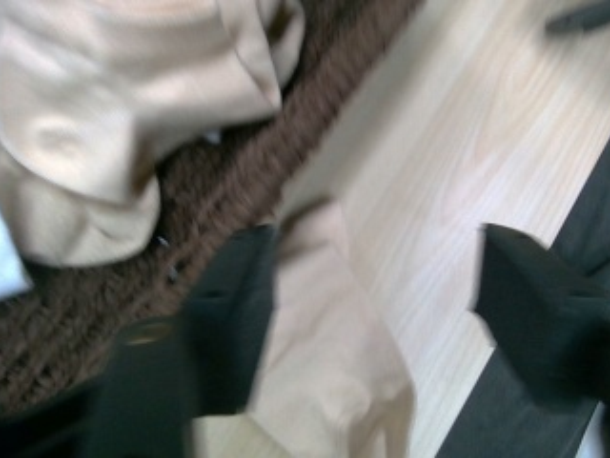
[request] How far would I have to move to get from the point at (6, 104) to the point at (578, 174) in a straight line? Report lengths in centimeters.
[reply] 29.4 cm
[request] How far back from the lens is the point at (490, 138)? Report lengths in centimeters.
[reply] 23.4 cm
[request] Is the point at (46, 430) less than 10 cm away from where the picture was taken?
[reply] Yes
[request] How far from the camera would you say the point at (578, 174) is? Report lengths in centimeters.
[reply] 24.6 cm
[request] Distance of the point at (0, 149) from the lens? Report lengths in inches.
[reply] 6.8 in
